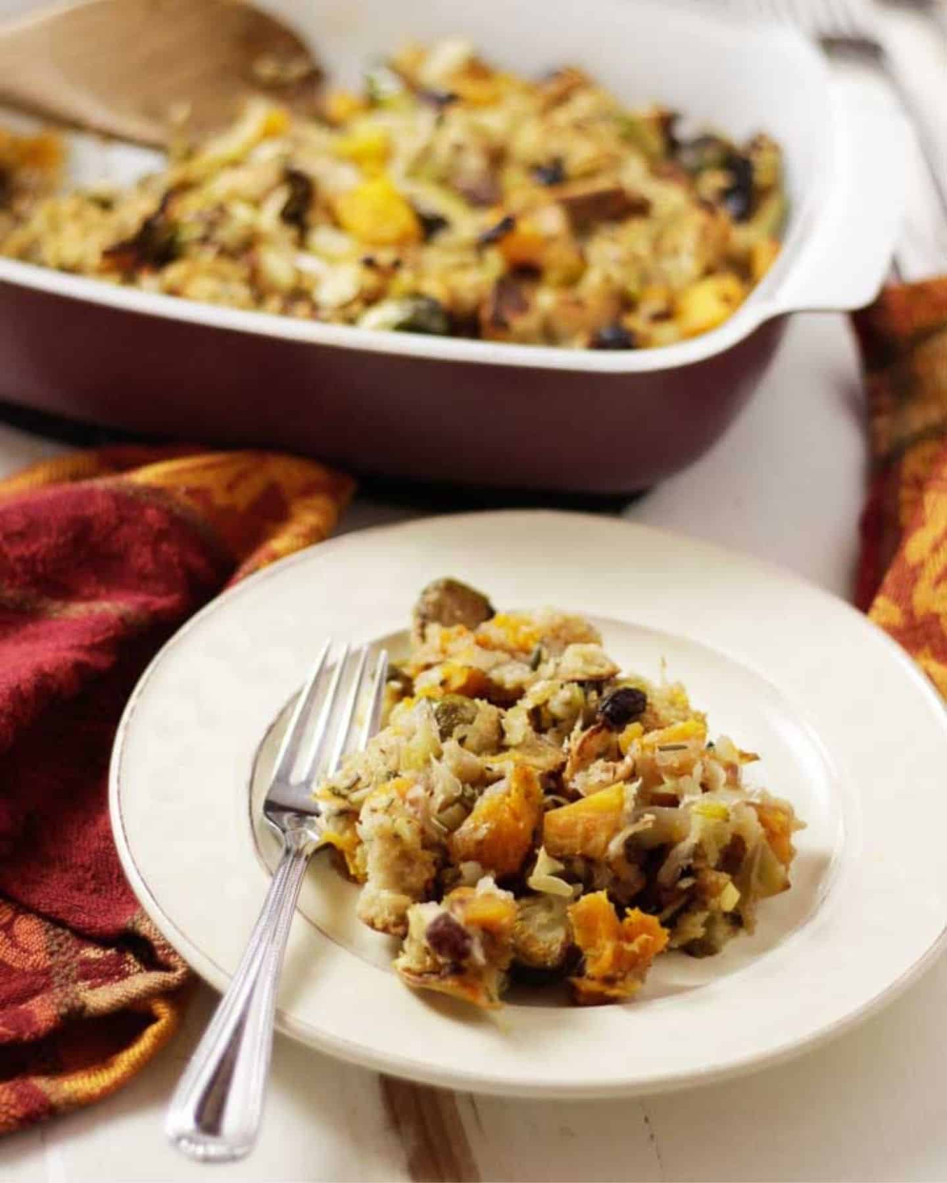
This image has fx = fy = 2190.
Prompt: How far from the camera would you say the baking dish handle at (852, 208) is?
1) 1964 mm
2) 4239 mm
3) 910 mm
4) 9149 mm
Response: 3

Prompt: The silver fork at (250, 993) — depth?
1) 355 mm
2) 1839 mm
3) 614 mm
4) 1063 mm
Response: 3

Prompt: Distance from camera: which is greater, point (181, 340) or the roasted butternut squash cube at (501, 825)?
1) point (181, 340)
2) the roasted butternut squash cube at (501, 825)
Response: 1

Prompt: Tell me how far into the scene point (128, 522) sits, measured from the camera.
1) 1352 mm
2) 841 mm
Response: 2

